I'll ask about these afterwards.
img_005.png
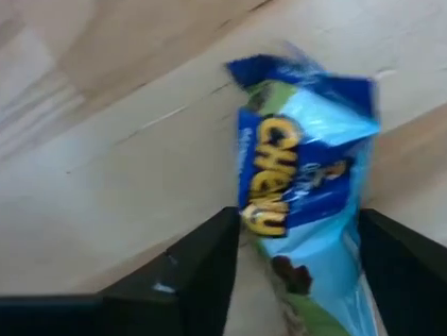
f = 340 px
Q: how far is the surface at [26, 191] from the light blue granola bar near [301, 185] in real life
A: Measured in 3D, the distance from the light blue granola bar near [301, 185] to the surface at [26, 191] is 3.4 inches.
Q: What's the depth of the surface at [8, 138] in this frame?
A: The camera is separated from the surface at [8, 138] by 4.2 inches.
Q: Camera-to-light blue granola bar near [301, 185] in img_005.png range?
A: Along the camera's viewing axis, the light blue granola bar near [301, 185] in img_005.png is 3.3 inches out.
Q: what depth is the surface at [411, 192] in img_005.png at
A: The surface at [411, 192] in img_005.png lies at roughly 4.0 inches from the camera.
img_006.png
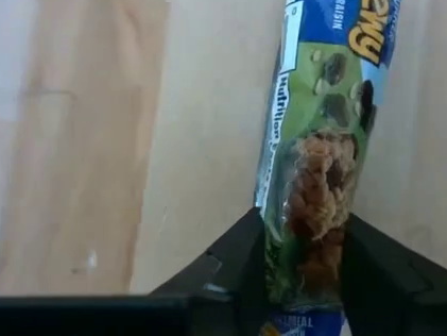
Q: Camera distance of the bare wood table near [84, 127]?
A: The camera is separated from the bare wood table near [84, 127] by 4.8 inches.
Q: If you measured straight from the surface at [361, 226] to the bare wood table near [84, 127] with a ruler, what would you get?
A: distance from the surface at [361, 226] to the bare wood table near [84, 127] is roughly 3.7 inches
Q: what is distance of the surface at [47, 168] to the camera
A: The depth of the surface at [47, 168] is 4.8 inches.
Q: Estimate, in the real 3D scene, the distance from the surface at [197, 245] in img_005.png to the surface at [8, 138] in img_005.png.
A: The straight-line distance between the surface at [197, 245] in img_005.png and the surface at [8, 138] in img_005.png is 2.6 inches.
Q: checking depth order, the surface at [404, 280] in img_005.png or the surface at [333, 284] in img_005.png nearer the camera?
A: Of the surface at [404, 280] in img_005.png and the surface at [333, 284] in img_005.png, the camera is closer to the surface at [404, 280] in img_005.png.
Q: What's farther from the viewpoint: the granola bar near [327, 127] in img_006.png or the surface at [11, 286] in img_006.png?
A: As for the granola bar near [327, 127] in img_006.png and the surface at [11, 286] in img_006.png, the farther away is the surface at [11, 286] in img_006.png.
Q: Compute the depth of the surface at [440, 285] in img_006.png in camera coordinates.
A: The camera sees the surface at [440, 285] in img_006.png at a depth of 2.2 inches.
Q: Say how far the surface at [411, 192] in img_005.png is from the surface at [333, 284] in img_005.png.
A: A straight line from the surface at [411, 192] in img_005.png to the surface at [333, 284] in img_005.png would be 1.5 inches long.
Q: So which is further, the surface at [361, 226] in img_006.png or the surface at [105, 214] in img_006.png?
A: As for the surface at [361, 226] in img_006.png and the surface at [105, 214] in img_006.png, the farther away is the surface at [105, 214] in img_006.png.
